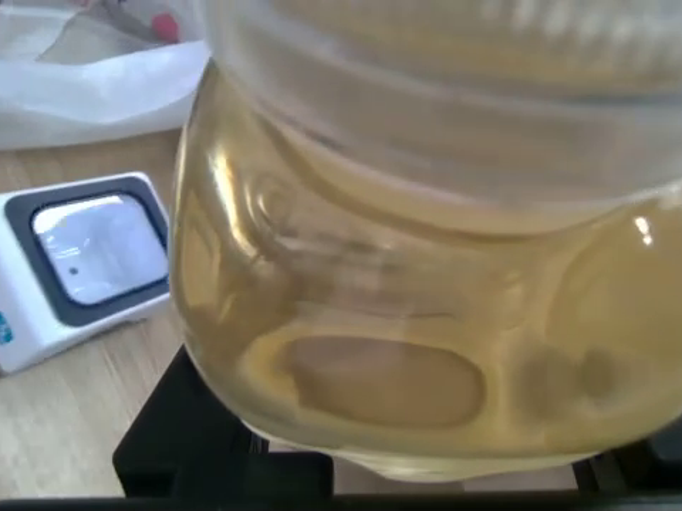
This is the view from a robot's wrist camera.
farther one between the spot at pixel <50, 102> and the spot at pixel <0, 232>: spot at pixel <50, 102>
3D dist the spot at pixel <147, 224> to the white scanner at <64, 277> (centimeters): 6.3
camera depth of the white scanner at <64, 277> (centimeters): 26.8
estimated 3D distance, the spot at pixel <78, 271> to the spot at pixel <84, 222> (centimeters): 3.2
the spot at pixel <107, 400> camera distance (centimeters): 31.4
